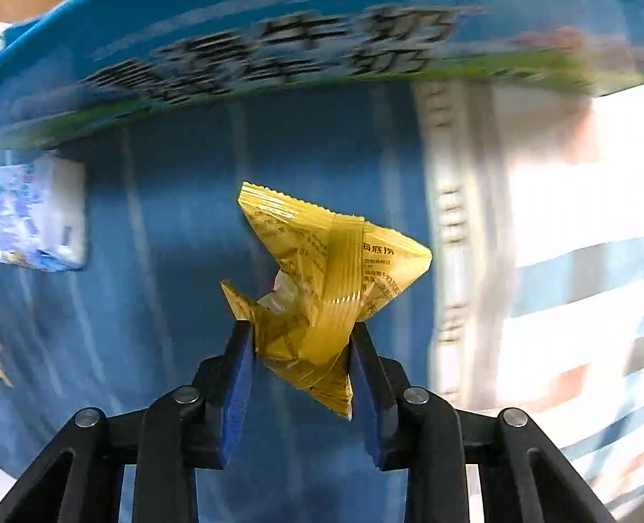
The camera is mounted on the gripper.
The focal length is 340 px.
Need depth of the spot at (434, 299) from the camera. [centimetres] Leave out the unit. 16.9
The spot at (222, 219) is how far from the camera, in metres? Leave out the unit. 0.170
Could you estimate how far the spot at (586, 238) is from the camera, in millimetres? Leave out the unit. 153
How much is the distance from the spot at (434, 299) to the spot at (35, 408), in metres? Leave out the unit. 0.386
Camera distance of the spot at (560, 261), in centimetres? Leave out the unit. 15.8
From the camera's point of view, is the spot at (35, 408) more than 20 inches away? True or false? False
